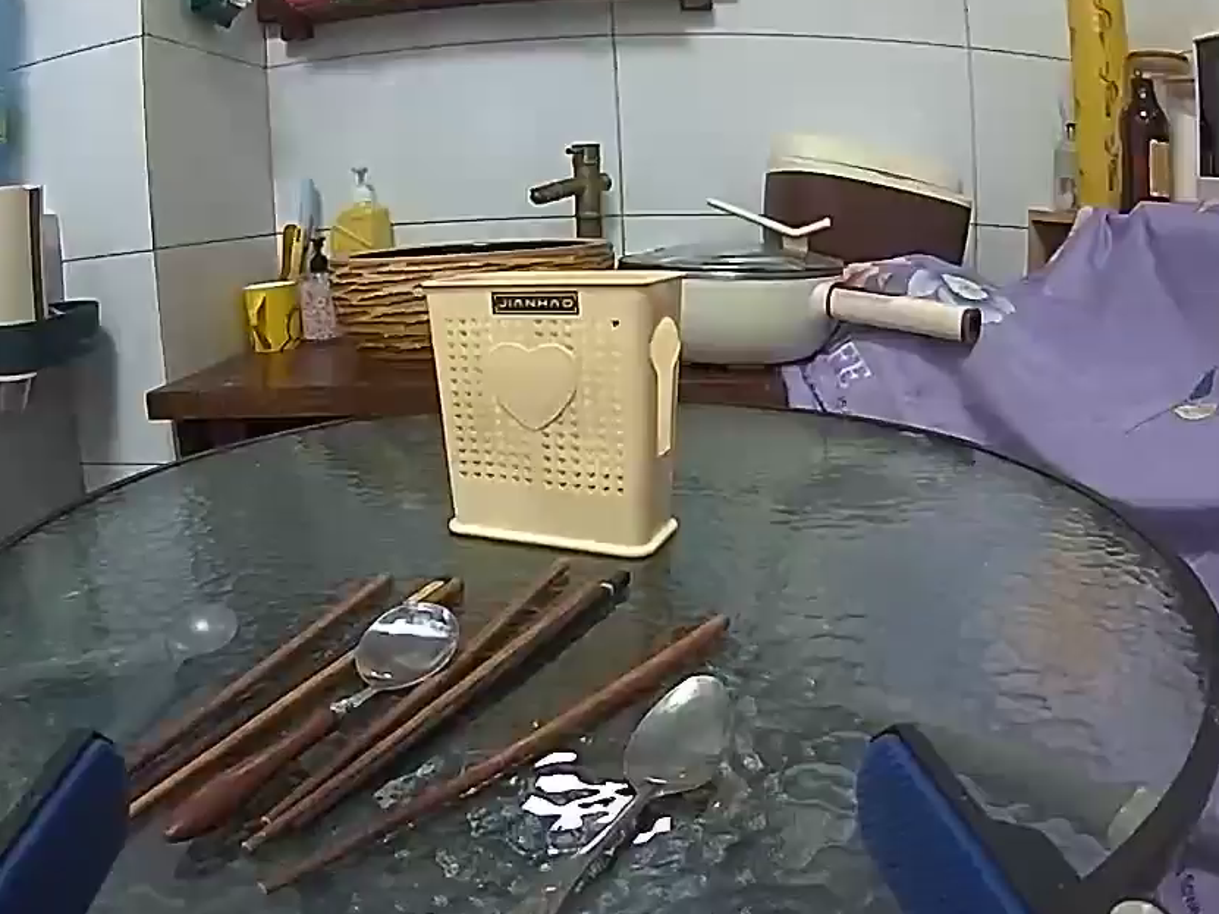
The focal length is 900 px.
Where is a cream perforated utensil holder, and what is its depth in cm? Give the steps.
Pixel: (558, 366)
Edge pixels: (442, 413), (674, 413)
Apparent size = 674 - 442 = 232 px
True size ≈ 13.7 cm
Distance from the camera = focal length · true size / apparent size = 900 · 13.7 / 232 = 53.1 cm
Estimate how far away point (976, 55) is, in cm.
121.6
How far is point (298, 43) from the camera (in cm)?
141.5
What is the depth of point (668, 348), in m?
0.50
